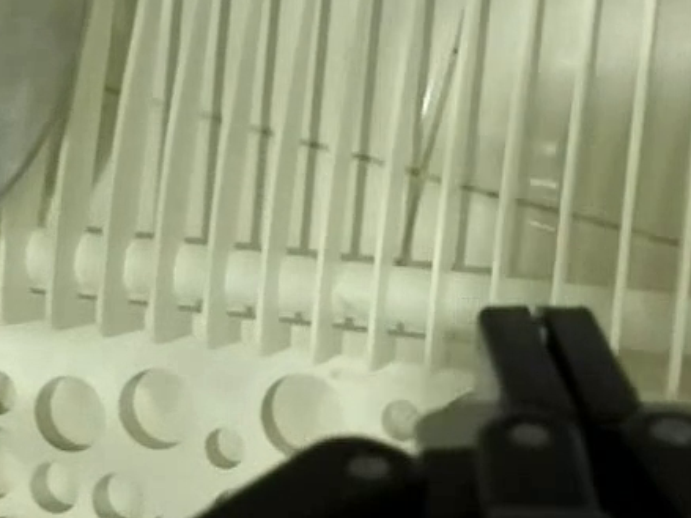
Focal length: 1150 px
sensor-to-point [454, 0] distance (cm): 32
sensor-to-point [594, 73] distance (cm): 31
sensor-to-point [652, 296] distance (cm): 30
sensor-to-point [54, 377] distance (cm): 35
